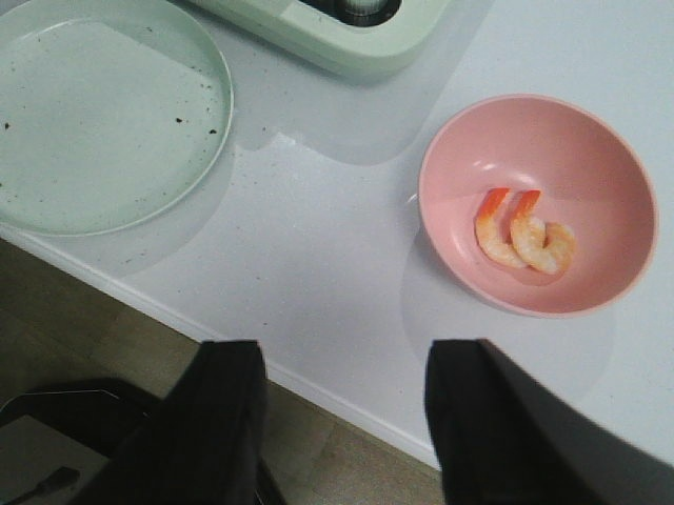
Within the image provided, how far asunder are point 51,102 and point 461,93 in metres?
0.287

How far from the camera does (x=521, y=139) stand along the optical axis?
1.101 feet

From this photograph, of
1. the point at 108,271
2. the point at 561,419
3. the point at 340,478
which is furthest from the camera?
the point at 340,478

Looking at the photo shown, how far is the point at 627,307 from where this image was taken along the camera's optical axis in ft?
1.104

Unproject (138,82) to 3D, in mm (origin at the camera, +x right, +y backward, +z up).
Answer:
(-136, -363, 110)

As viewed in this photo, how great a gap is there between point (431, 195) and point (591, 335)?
135 mm

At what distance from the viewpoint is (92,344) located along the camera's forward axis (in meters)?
1.058

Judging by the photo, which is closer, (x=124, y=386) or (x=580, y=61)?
(x=580, y=61)

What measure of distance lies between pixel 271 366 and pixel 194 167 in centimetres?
13.9

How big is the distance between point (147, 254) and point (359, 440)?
0.838m

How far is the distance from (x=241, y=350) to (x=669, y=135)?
391 mm

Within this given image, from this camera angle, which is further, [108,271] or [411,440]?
[108,271]

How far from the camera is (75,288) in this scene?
1.092 metres

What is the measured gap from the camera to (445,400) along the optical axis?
3.67 inches

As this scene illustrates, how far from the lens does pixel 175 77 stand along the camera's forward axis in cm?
36.5

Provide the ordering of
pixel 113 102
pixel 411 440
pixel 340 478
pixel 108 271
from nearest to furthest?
pixel 411 440 < pixel 108 271 < pixel 113 102 < pixel 340 478

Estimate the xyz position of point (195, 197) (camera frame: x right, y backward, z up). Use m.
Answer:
(-0.092, -0.344, 0.028)

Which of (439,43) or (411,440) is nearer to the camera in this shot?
(411,440)

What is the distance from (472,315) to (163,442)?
0.907ft

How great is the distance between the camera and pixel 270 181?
0.351 m

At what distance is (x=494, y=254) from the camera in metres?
0.330

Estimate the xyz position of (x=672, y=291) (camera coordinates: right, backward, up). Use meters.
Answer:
(0.221, -0.341, -0.034)

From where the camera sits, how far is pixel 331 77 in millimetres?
379
